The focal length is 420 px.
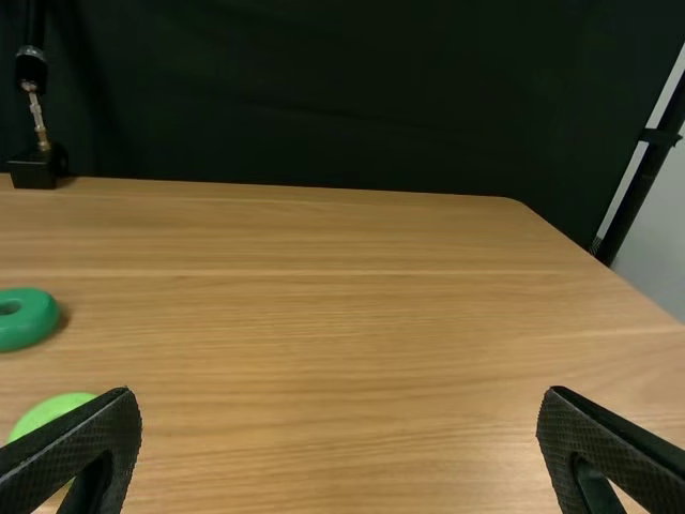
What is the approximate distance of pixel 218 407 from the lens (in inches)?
10.85

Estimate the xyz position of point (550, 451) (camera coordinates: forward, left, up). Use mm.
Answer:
(89, -46, -42)

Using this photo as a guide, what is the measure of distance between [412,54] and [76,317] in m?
0.571

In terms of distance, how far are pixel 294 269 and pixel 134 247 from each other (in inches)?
6.57

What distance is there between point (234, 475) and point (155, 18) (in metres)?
0.600

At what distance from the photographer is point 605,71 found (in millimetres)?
680

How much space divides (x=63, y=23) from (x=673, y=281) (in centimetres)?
110.6

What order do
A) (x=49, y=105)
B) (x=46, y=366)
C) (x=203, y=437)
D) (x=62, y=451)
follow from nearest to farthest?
1. (x=62, y=451)
2. (x=203, y=437)
3. (x=46, y=366)
4. (x=49, y=105)

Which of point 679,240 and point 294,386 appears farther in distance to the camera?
point 679,240

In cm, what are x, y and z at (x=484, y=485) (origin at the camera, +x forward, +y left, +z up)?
(25.2, -9.1, -13.9)

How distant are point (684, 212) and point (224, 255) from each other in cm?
83.6

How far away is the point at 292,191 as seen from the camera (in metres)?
0.604

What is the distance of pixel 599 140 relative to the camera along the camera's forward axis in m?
0.741

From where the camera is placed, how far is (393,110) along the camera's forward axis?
67.1cm

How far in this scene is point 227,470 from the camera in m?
0.239

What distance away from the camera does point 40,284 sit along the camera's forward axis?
0.359 meters

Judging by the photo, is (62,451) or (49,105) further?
(49,105)

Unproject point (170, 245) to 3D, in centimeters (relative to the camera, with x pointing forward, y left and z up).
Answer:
(43.9, 17.5, 1.4)

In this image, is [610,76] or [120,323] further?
[610,76]

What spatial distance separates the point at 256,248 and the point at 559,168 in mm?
604

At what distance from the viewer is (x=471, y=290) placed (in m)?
0.437

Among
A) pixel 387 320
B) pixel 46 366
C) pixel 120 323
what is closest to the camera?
pixel 46 366

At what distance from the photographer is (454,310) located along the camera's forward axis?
40.4 cm
